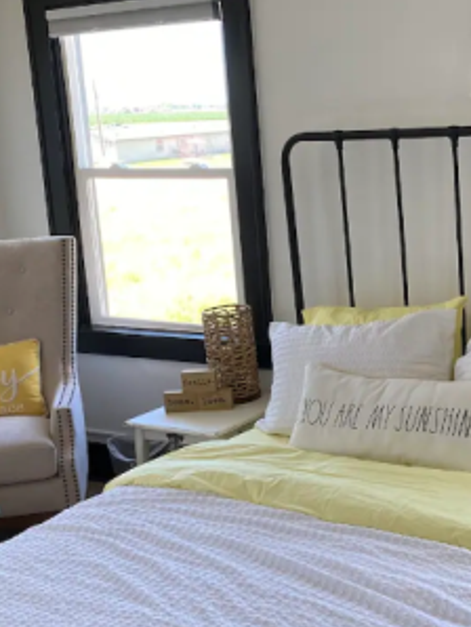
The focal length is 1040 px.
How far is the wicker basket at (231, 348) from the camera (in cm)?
358.0
